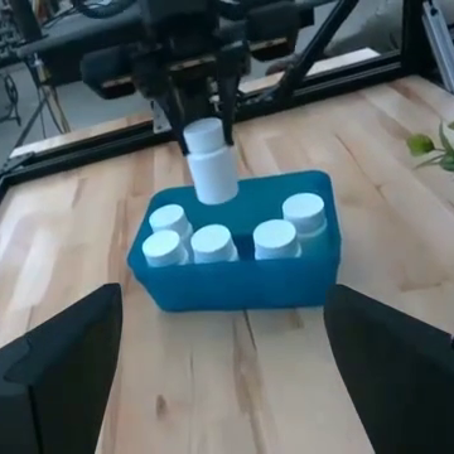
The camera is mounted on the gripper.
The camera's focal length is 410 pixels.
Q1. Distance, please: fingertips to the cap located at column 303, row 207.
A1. approximately 26.5 cm

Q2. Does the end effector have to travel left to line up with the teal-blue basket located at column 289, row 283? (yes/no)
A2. no

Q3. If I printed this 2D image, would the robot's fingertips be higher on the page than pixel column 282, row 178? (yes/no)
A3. no

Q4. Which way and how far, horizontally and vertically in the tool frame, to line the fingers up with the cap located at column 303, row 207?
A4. right: 9.0 cm, down: 4.6 cm

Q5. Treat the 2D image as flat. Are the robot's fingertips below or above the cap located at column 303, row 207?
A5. below

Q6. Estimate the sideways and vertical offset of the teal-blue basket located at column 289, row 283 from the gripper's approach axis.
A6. right: 7.4 cm, down: 10.1 cm

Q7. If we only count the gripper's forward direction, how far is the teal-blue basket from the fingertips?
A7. approximately 20.9 cm

